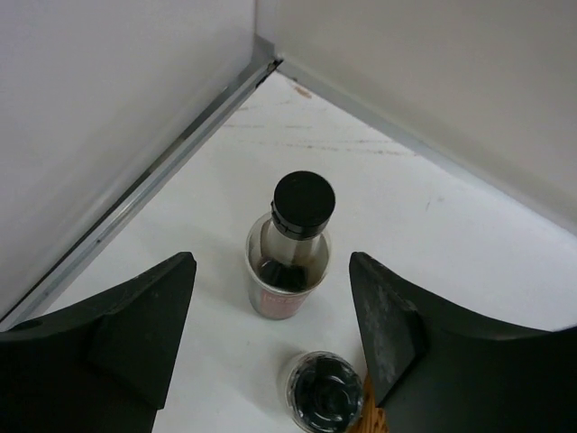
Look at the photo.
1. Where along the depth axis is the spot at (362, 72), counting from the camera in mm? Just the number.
501
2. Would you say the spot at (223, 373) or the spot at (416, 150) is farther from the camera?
spot at (416, 150)
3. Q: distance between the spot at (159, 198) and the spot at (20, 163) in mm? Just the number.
149
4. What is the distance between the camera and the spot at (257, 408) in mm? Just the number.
360
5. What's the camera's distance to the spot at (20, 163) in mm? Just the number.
327
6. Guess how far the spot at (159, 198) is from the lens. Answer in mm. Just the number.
441
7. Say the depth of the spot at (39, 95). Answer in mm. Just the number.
304
